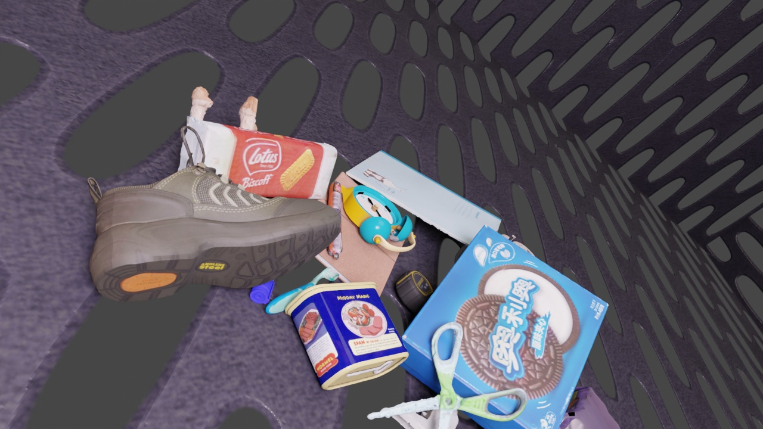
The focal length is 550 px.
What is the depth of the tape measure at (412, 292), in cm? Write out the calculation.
Edges: (400, 277), (425, 302)
Physical span across the line of sight ≈ 4.9 cm
Apparent span = √((425 − 400)² + (302 − 277)²) = 35 px
Distance from the camera = focal length × physical span ÷ apparent span = 550 × 4.9 ÷ 35 = 77.0 cm
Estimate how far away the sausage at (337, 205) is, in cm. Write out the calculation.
Edges: (334, 181), (334, 259)
Physical span across the line of sight ≈ 10.4 cm
Apparent span = 259 − 181 = 78 px
Distance from the camera = focal length × physical span ÷ apparent span = 550 × 10.4 ÷ 78 = 73.3 cm
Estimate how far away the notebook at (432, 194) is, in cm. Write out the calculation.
Edges: (368, 157), (497, 231)
Physical span across the line of sight ≈ 24.7 cm
Apparent span = √((497 − 368)² + (231 − 157)²) = 149 px
Distance from the camera = focal length × physical span ÷ apparent span = 550 × 24.7 ÷ 149 = 91.2 cm
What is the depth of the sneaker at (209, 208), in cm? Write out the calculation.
Edges: (93, 246), (340, 215)
Physical span across the line of sight ≈ 24.2 cm
Apparent span = √((340 − 93)² + (246 − 215)²) = 249 px
Distance from the camera = focal length × physical span ÷ apparent span = 550 × 24.2 ÷ 249 = 53.5 cm
